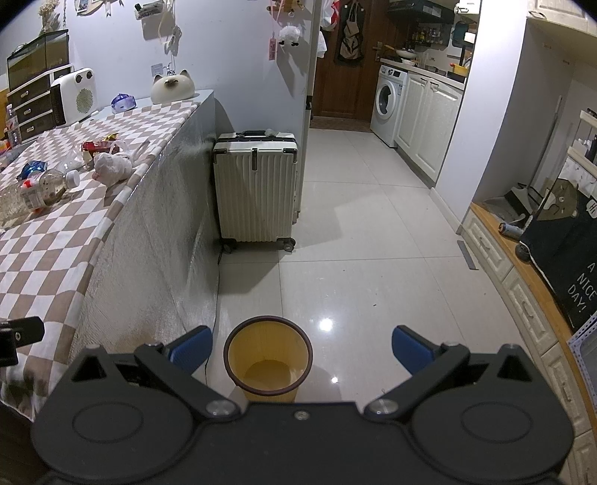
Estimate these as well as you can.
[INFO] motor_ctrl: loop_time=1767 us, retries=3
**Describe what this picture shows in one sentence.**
A black gripper with blue pads is held above a light tiled floor near a yellowish bin, with a cluttered checked-cloth table, a suitcase and a washing machine in the room beyond.

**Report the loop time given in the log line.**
1767 us

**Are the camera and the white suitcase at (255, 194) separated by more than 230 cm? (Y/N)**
N

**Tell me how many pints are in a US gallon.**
There are 8 US pints in a US gallon.

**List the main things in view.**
Gripper, bin, suitcase, checked tablecloth, washing machine, cabinets, black bag

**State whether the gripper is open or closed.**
Open

